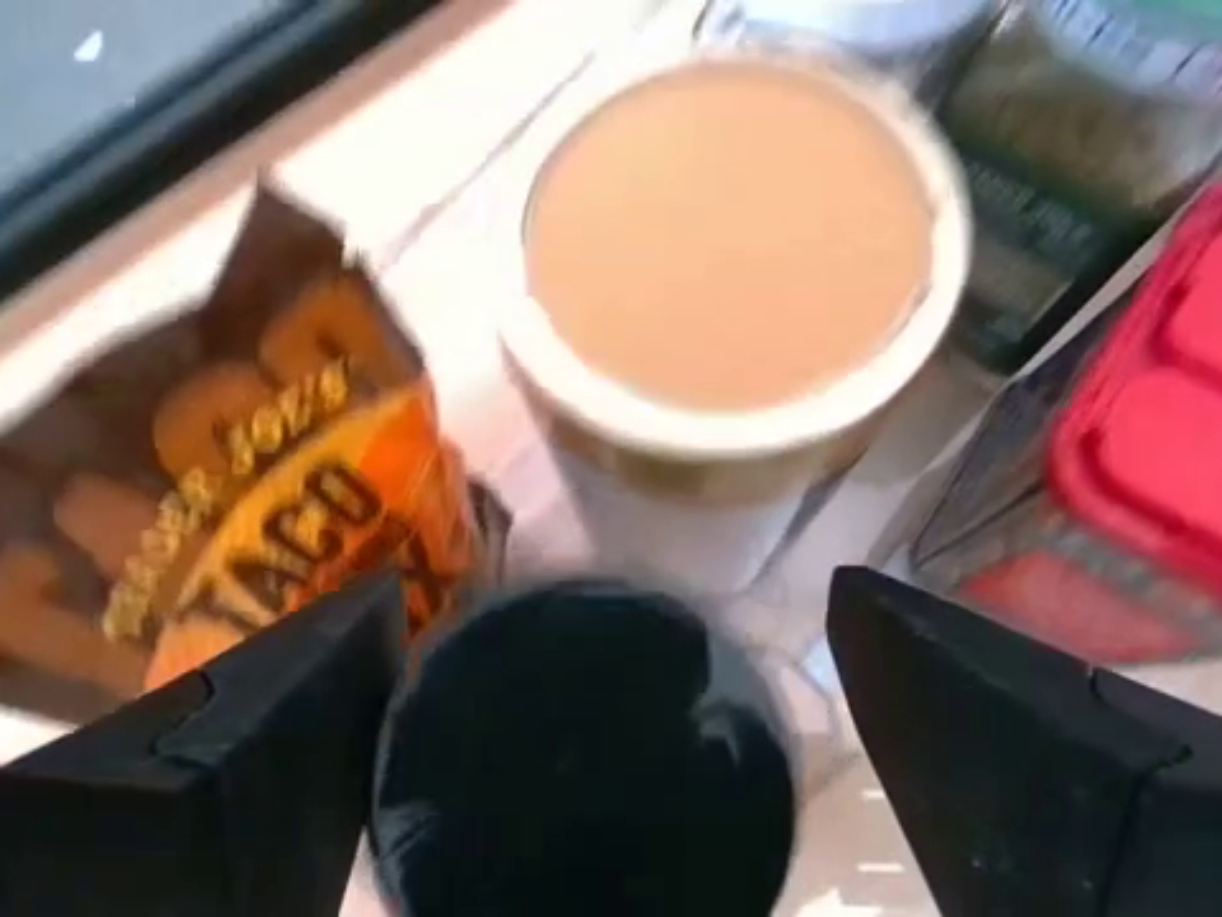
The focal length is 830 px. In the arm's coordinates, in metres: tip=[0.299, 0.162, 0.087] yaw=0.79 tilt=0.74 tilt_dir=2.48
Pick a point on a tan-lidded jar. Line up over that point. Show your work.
Tan-lidded jar: pixel (734, 255)
Going straight down, the gripper lands at: (625, 609)
Offset right in the picture ≈ 0.015 m
Offset up in the picture ≈ 0.037 m
Picture right, in the arm's axes = (cos(yaw), sin(yaw)) = (cos(0.79), sin(0.79)) = (0.704, 0.710)
Picture up, in the arm's axes = (-sin(yaw), cos(yaw)) = (-0.710, 0.704)
Move = offset right × picture right + offset up × picture up = 0.015 × (0.704, 0.710) + 0.037 × (-0.710, 0.704) = (-0.016, 0.037) m
Target = tip + move = (0.299, 0.162) + (-0.016, 0.037) = (0.283, 0.199) m
Distance to move = √((-0.016)² + 0.037²) = 0.040 m
Lined up before moving (within 0.02 m)? 0.040 ≥ 0.02, so no
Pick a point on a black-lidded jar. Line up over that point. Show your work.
Black-lidded jar: pixel (581, 750)
Going straight down, the gripper lands at: (625, 609)
Offset right in the picture ≈ -0.004 m
Offset up in the picture ≈ -0.020 m
Picture right, in the arm's axes = (cos(yaw), sin(yaw)) = (cos(0.79), sin(0.79)) = (0.704, 0.710)
Picture up, in the arm's axes = (-sin(yaw), cos(yaw)) = (-0.710, 0.704)
Move = offset right × picture right + offset up × picture up = -0.004 × (0.704, 0.710) + (-0.020) × (-0.710, 0.704) = (0.011, -0.017) m
Target = tip + move = (0.299, 0.162) + (0.011, -0.017) = (0.310, 0.145) m
Distance to move = √(0.011² + (-0.017)²) = 0.02025 m
Lined up before moving (within 0.02 m)? 0.02025 ≥ 0.02, so no
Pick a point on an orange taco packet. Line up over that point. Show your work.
Orange taco packet: pixel (215, 520)
Going straight down, the gripper lands at: (625, 609)
Offset right in the picture ≈ -0.059 m
Offset up in the picture ≈ 0.014 m
Picture right, in the arm's axes = (cos(yaw), sin(yaw)) = (cos(0.79), sin(0.79)) = (0.704, 0.710)
Picture up, in the arm's axes = (-sin(yaw), cos(yaw)) = (-0.710, 0.704)
Move = offset right × picture right + offset up × picture up = -0.059 × (0.704, 0.710) + 0.014 × (-0.710, 0.704) = (-0.051, -0.032) m
Target = tip + move = (0.299, 0.162) + (-0.051, -0.032) = (0.248, 0.130) m
Distance to move = √((-0.051)² + (-0.032)²) = 0.060 m
Lined up before moving (within 0.02 m)? 0.060 ≥ 0.02, so no
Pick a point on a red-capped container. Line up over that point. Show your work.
Red-capped container: pixel (1192, 434)
Going straight down, the gripper lands at: (625, 609)
Offset right in the picture ≈ 0.081 m
Offset up in the picture ≈ 0.024 m
Picture right, in the arm's axes = (cos(yaw), sin(yaw)) = (cos(0.79), sin(0.79)) = (0.704, 0.710)
Picture up, in the arm's axes = (-sin(yaw), cos(yaw)) = (-0.710, 0.704)
Move = offset right × picture right + offset up × picture up = 0.081 × (0.704, 0.710) + 0.024 × (-0.710, 0.704) = (0.040, 0.074) m
Target = tip + move = (0.299, 0.162) + (0.040, 0.074) = (0.339, 0.236) m
Distance to move = √(0.040² + 0.074²) = 0.084 m
Lined up before moving (within 0.02 m)? 0.084 ≥ 0.02, so no
